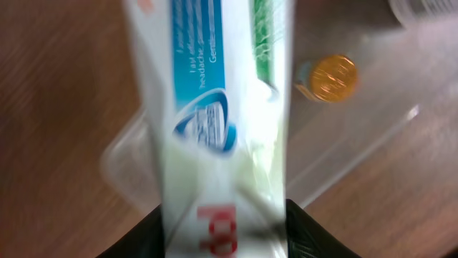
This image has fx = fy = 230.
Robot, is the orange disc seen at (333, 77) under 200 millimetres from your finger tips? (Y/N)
Y

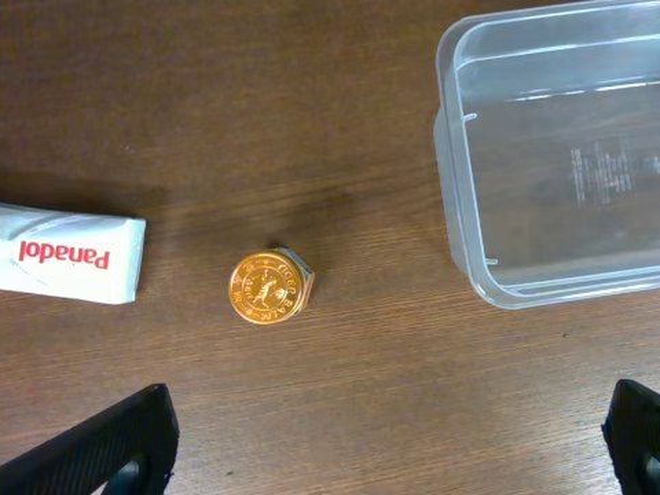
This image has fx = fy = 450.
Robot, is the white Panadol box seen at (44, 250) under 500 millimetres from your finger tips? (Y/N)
Y

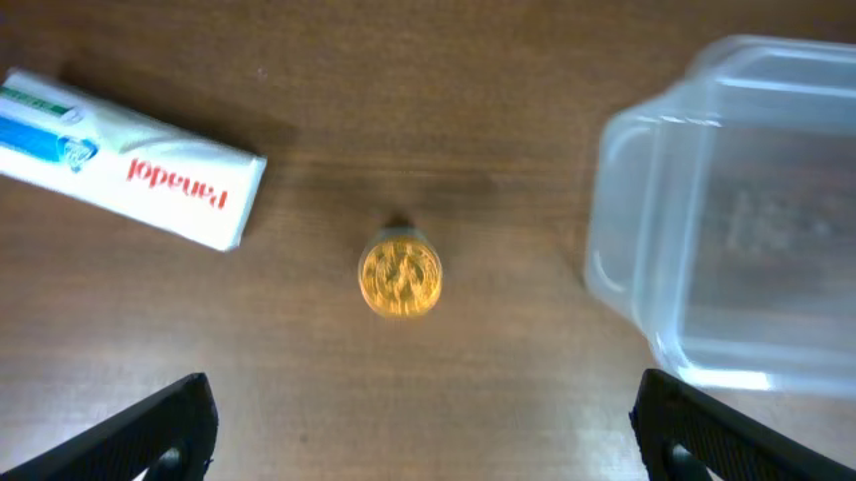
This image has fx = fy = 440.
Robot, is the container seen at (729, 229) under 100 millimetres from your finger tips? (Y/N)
N

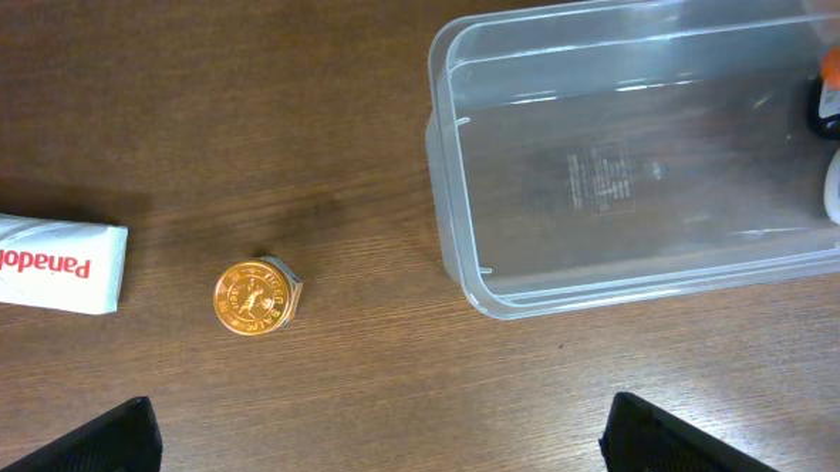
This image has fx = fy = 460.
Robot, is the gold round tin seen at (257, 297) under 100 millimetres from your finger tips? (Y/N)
N

